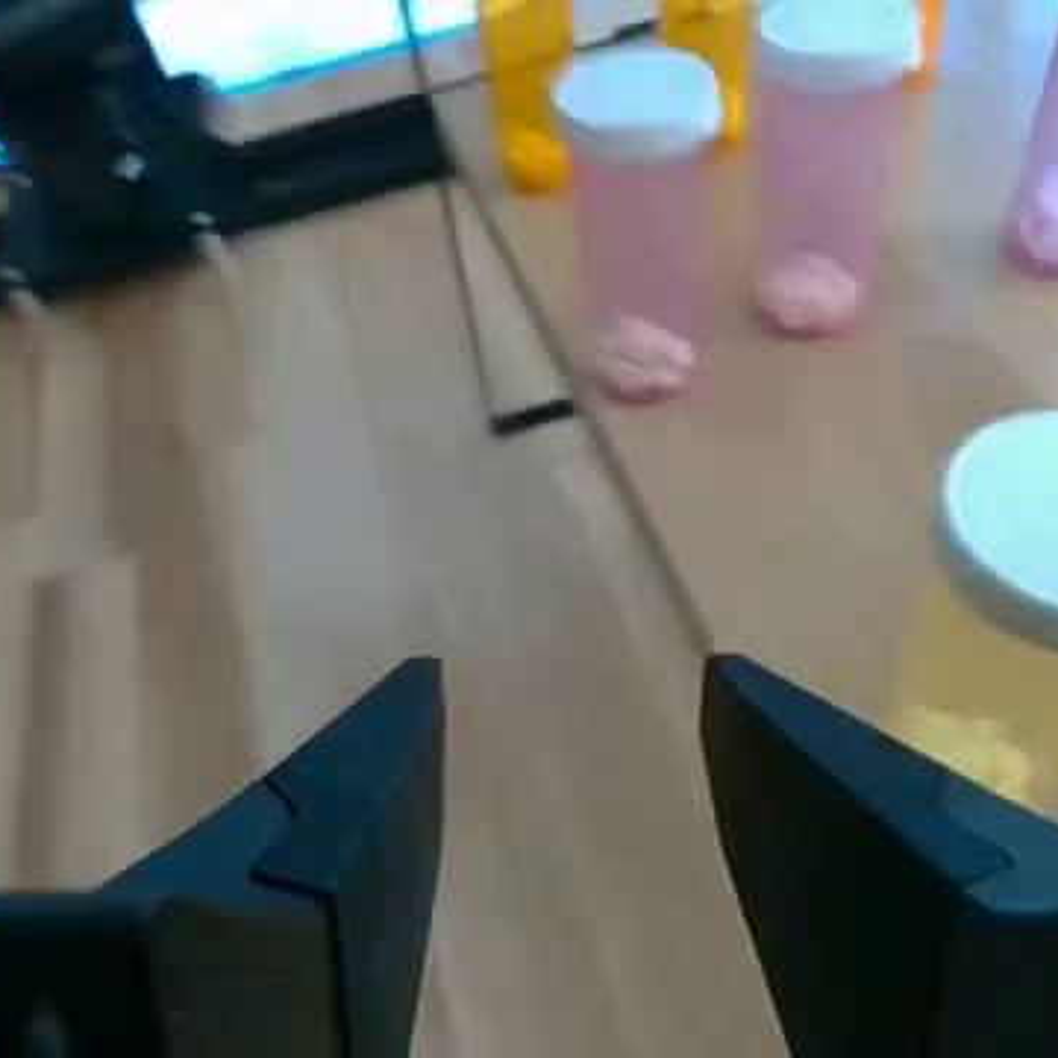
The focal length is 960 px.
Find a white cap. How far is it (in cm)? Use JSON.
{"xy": [639, 92], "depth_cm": 15.4}
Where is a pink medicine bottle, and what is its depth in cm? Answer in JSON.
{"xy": [836, 48], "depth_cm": 15.4}
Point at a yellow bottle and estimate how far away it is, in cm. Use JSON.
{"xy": [533, 160], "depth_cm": 24.6}
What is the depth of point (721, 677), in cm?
10.0
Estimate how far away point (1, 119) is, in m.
0.467
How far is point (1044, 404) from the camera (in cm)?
18.1
